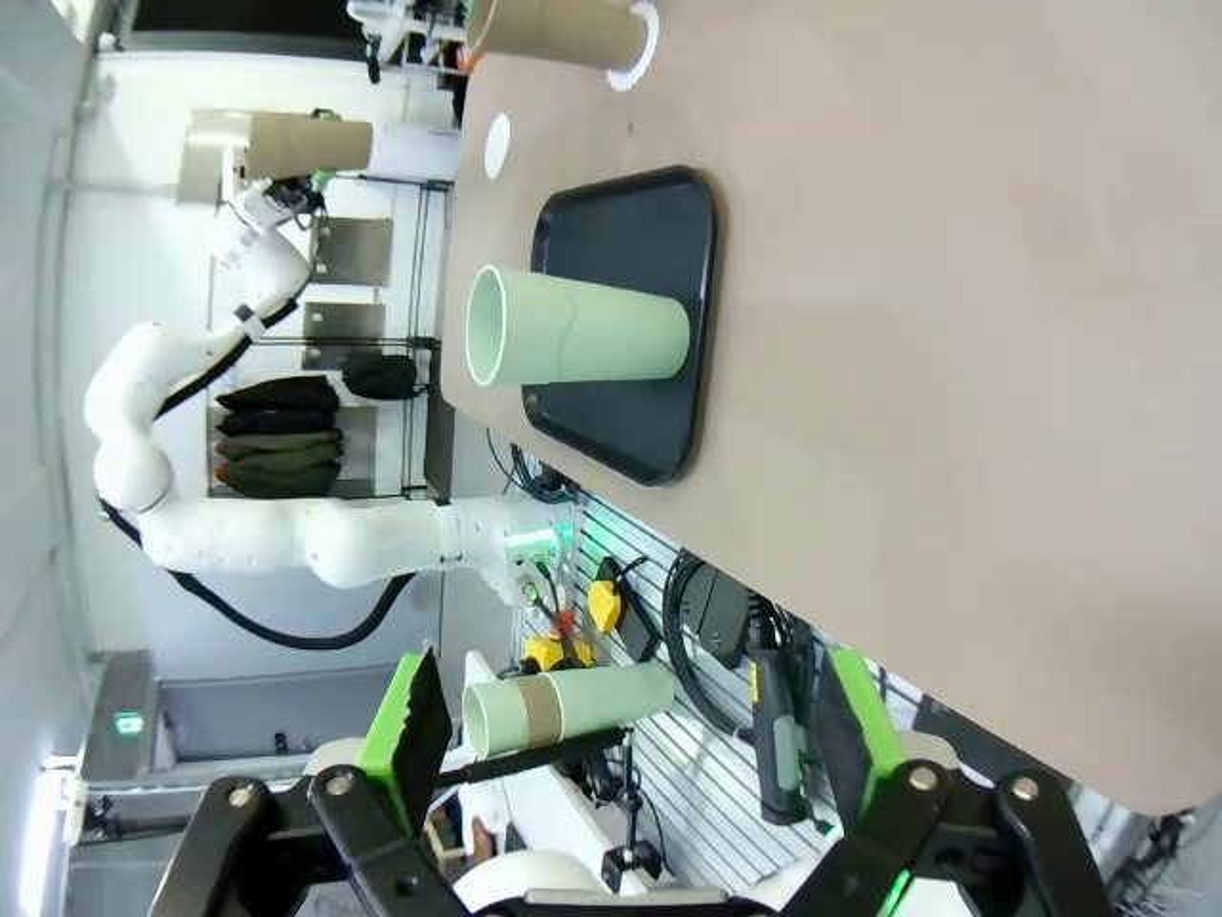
The mint cup at pixel (x=541, y=329) is approximately 7.3 cm in width.
The longest measurement of the mint cup at pixel (x=541, y=329) is around 17.3 cm.
Along the camera's viewing axis, the tan cup at pixel (x=592, y=33) is 54.3 cm out.
From the viewpoint of this photo, the mint cup at pixel (x=541, y=329) is 45.8 cm away.
